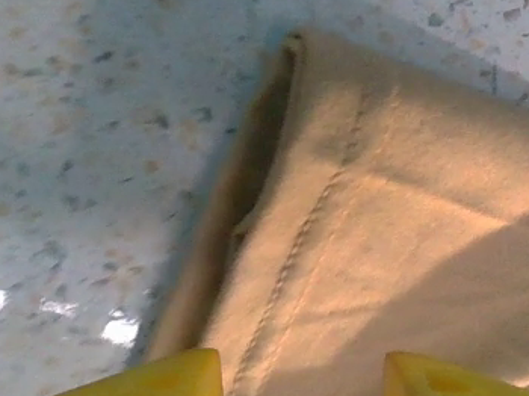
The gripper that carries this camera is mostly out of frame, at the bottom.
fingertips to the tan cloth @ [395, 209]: 3.8 centimetres
